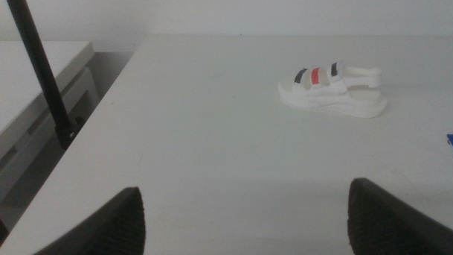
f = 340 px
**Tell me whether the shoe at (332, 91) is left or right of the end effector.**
From what I can see, right.

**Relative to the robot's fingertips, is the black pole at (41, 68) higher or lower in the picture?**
In the picture, the black pole at (41, 68) appears higher than the robot's fingertips.

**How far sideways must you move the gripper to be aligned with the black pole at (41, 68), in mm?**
For the black pole at (41, 68): 244 mm left.

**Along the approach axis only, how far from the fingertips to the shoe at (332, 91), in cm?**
Close to 29.7 cm.

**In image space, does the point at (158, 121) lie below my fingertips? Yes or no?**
No.

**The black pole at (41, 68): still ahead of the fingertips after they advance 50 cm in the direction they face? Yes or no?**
No

